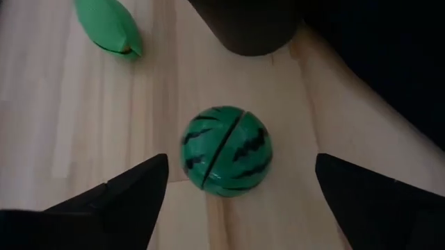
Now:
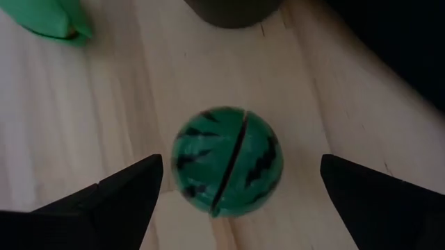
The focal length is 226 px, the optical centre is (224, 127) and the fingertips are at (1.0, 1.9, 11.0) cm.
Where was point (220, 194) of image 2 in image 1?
[211, 167]
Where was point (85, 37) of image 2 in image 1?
[136, 55]
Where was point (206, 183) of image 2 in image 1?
[202, 156]
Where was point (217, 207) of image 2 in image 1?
[207, 180]
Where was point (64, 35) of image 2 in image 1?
[121, 50]
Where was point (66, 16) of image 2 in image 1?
[125, 36]
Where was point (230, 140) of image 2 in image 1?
[226, 125]
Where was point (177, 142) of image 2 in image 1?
[187, 126]
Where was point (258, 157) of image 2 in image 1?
[247, 141]
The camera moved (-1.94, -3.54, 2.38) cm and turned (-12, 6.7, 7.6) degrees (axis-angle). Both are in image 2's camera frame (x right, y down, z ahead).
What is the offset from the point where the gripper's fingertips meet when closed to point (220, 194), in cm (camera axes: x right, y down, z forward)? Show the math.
Same point in image 1: (211, 167)
Lens distortion: small
With the camera's turn undone = (211, 167) rotated by (12, -6.7, -7.6) degrees = (187, 123)
Disparity in y = 123 − 194 = -71 px
Pixels from centre = 123 − 127 = -4 px
Depth = (focal length × move down − pixels from centre × move ahead) ÷ disparity = (226 × (-3.54) − (-4) × 2.38) ÷ (-71) = (-800.04 − (-9.52)) ÷ (-71) = -790.52 ÷ (-71) = 11.1 cm
Right of the camera = (x − centre x) × depth ÷ focal length = (220 − 224) × 11.1 ÷ 226 = -0.2 cm
Down from the camera = (y − centre y) × depth ÷ focal length = (194 − 127) × 11.1 ÷ 226 = 3.3 cm
From the fingertips = (right, down, depth) − fingertips = (-0.2, 3.3, 11.1) − (1.0, 1.9, 11.0) = (-1.2, 1.4, 0.1) cm
Between the fingers? maybe
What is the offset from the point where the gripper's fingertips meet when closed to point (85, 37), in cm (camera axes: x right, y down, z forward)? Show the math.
Same point in image 1: (136, 55)
Lens distortion: small
With the camera's turn undone = (136, 55) rotated by (12, -6.7, -7.6) degrees = (80, 9)
Disparity in y = 9 − 37 = -28 px
Pixels from centre = 9 − 127 = -118 px
Depth = (focal length × move down − pixels from centre × move ahead) ÷ disparity = (226 × (-3.54) − (-118) × 2.38) ÷ (-28) = (-800.04 − (-280.84)) ÷ (-28) = -519.2 ÷ (-28) = 18.5 cm
Right of the camera = (x − centre x) × depth ÷ focal length = (85 − 224) × 18.5 ÷ 226 = -11.4 cm
Down from the camera = (y − centre y) × depth ÷ focal length = (37 − 127) × 18.5 ÷ 226 = -7.4 cm
From the fingertips = (right, down, depth) − fingertips = (-11.4, -7.4, 18.5) − (1.0, 1.9, 11.0) = (-12.4, -9.3, 7.5) cm
Between the fingers? no
